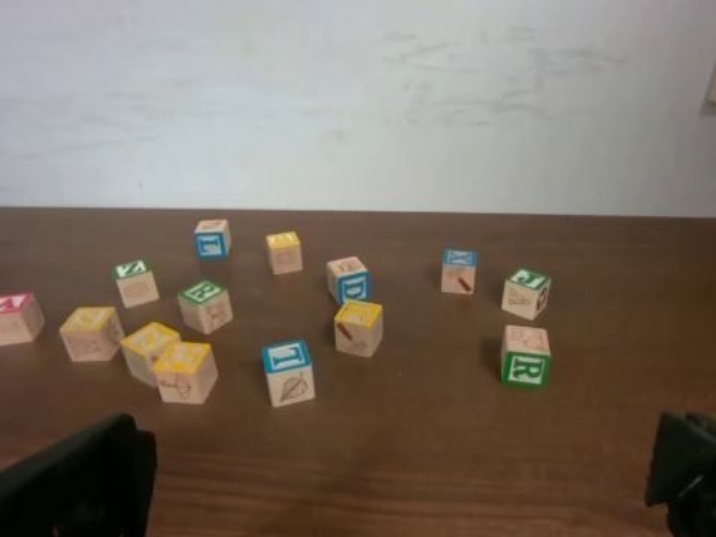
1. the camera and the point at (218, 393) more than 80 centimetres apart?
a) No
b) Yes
a) No
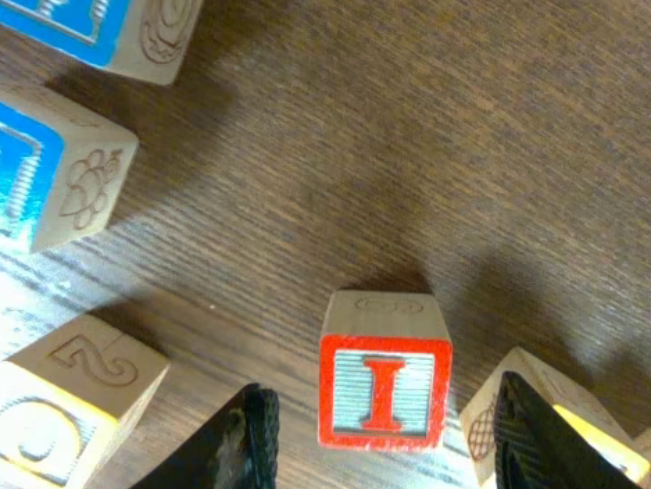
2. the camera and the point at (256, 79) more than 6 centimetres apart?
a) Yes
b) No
a) Yes
